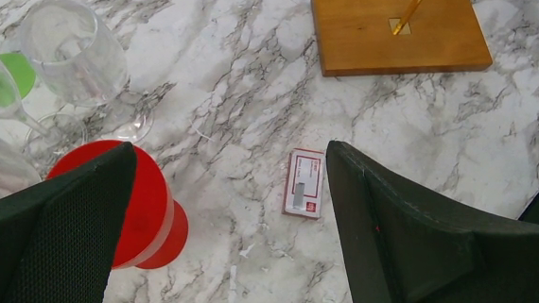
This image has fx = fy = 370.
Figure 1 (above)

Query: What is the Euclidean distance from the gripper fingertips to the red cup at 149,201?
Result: About 110 millimetres straight-line.
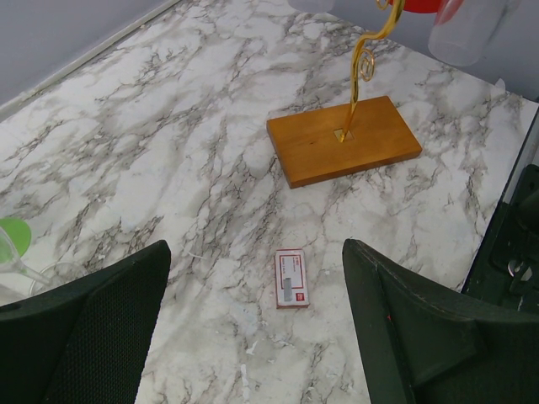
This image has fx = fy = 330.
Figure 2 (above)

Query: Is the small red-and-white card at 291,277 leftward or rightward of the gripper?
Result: For the small red-and-white card at 291,277, it's right.
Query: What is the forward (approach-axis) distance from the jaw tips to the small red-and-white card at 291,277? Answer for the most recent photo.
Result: Looks like 108 millimetres.
